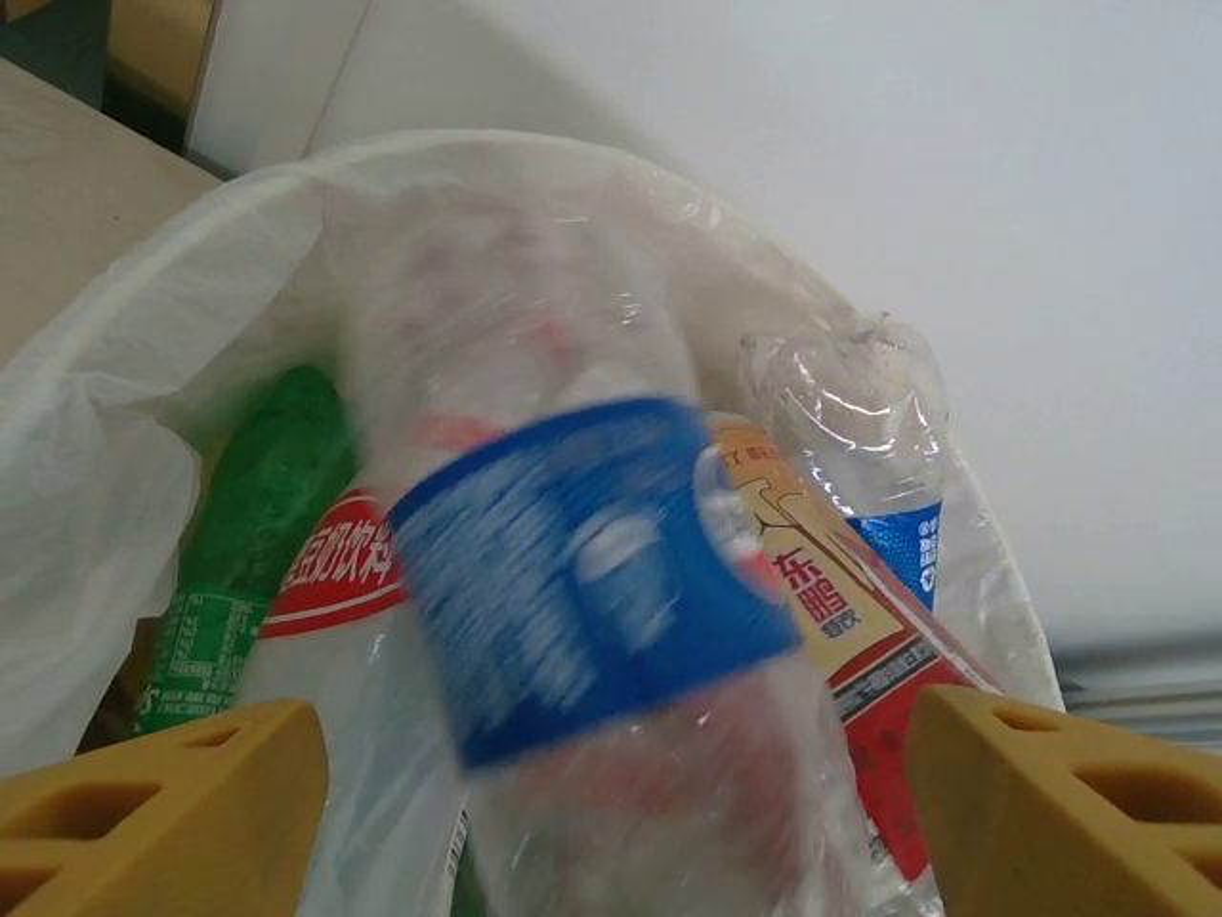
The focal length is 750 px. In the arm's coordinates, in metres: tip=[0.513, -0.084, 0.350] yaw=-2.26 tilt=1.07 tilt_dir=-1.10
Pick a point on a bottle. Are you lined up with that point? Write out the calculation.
Bottle: pixel (287, 463)
Spot straight below the gripper: (530, 739)
Gap right in the picture ≈ -0.024 m
Gap up in the picture ≈ 0.072 m
Picture right, in the arm's axes = (cos(yaw), sin(yaw)) = (cos(-2.26), sin(-2.26)) = (-0.636, -0.772)
Picture up, in the arm's axes = (-sin(yaw), cos(yaw)) = (0.772, -0.636)
Move = gap right * picture right + gap up * picture up = -0.024 * (-0.636, -0.772) + 0.072 * (0.772, -0.636) = (0.071, -0.027) m
Target = tip + move = (0.513, -0.084) + (0.071, -0.027) = (0.584, -0.111) m
Distance to move = sqrt(0.071^2 + (-0.027)^2) = 0.076 m
Lined up (within 0.02 m)? 0.076 >= 0.02, so no
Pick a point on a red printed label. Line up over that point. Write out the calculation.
Red printed label: pixel (340, 581)
Spot straight below the gripper: (530, 739)
Gap right in the picture ≈ -0.017 m
Gap up in the picture ≈ 0.033 m
Picture right, in the arm's axes = (cos(yaw), sin(yaw)) = (cos(-2.26), sin(-2.26)) = (-0.636, -0.772)
Picture up, in the arm's axes = (-sin(yaw), cos(yaw)) = (0.772, -0.636)
Move = gap right * picture right + gap up * picture up = -0.017 * (-0.636, -0.772) + 0.033 * (0.772, -0.636) = (0.036, -0.008) m
Target = tip + move = (0.513, -0.084) + (0.036, -0.008) = (0.549, -0.092) m
Distance to move = sqrt(0.036^2 + (-0.008)^2) = 0.037 m
Lined up before the move (within 0.02 m)? 0.037 >= 0.02, so no
